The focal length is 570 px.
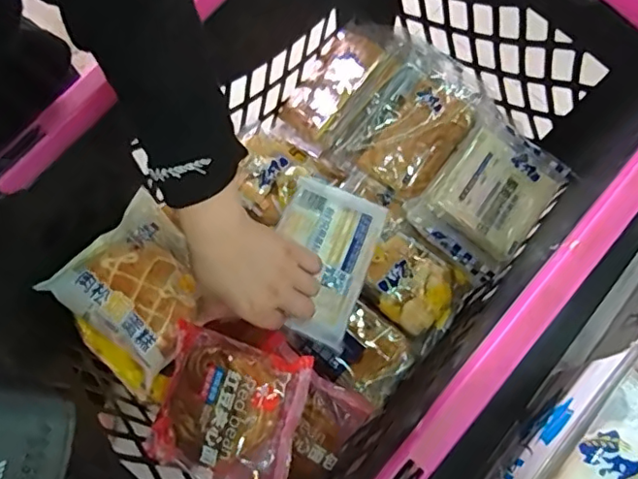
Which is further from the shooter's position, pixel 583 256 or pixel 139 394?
pixel 139 394

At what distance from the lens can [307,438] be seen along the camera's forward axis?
0.49 meters

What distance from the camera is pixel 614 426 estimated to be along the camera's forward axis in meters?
0.31

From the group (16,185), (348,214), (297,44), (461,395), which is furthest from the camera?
(297,44)

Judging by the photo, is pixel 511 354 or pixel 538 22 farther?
pixel 538 22

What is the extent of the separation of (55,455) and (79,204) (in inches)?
12.80

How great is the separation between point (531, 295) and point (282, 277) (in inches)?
7.65

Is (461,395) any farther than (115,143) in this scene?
No

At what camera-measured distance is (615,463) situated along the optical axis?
1.002ft

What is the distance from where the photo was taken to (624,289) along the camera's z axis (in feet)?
1.50

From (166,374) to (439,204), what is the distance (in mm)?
302

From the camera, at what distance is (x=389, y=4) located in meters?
0.64

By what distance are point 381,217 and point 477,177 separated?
101 mm

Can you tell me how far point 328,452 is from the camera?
49.5 centimetres

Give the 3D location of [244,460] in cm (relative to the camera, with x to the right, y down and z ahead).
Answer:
(-5.8, 17.3, 44.7)

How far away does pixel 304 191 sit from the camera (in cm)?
56.4

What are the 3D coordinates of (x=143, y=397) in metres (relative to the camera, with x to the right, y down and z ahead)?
(-0.161, 0.144, 0.522)

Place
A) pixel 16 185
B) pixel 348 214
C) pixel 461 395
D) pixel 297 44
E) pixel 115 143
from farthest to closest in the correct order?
1. pixel 297 44
2. pixel 348 214
3. pixel 115 143
4. pixel 16 185
5. pixel 461 395

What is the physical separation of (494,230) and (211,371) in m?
0.29

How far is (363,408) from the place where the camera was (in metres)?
0.51

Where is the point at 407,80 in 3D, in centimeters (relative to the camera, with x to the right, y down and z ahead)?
(9.7, -17.4, 62.6)

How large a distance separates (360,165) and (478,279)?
170mm

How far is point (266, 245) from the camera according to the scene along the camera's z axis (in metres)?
0.46
